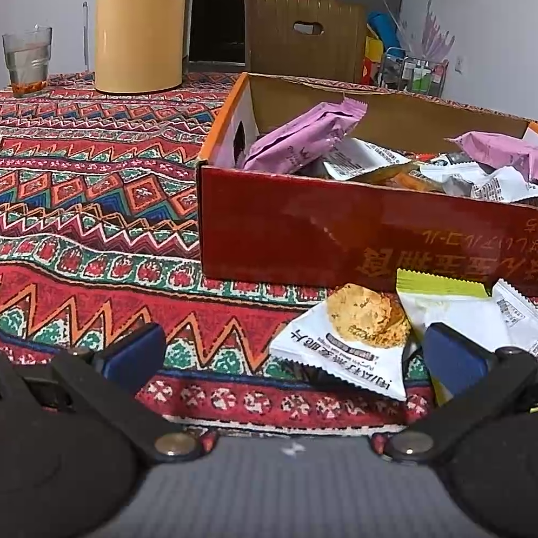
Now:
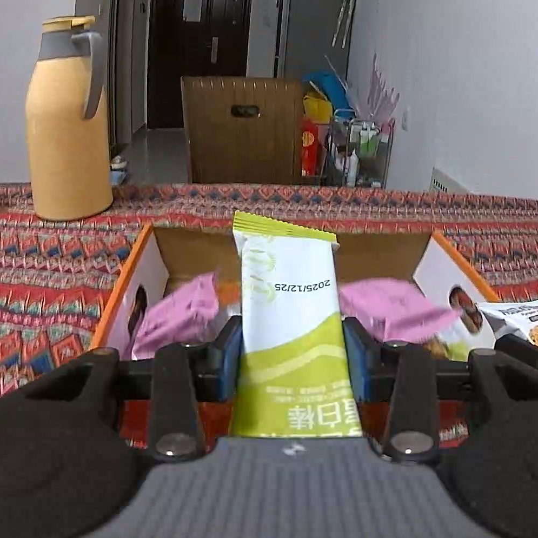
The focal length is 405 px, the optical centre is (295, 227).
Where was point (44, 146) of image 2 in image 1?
[117, 15]
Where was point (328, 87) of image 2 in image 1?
[380, 26]
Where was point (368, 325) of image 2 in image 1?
[507, 162]
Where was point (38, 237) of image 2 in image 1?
[101, 105]
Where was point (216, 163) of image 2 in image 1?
hidden
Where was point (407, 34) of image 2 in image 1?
out of view
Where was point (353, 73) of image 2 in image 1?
[406, 15]
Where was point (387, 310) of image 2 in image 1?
[523, 151]
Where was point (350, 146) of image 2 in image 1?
[402, 83]
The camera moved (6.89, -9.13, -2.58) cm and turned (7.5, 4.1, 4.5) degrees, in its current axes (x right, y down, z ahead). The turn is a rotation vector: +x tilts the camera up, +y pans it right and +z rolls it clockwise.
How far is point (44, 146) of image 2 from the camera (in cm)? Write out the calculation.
Match in image 1: (117, 15)
Lens distortion: too large to triangulate
Estimated depth ≈ 50.5 cm
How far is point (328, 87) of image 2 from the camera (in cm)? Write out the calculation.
Match in image 1: (380, 26)
Lens distortion: too large to triangulate
Estimated depth ≈ 266.1 cm
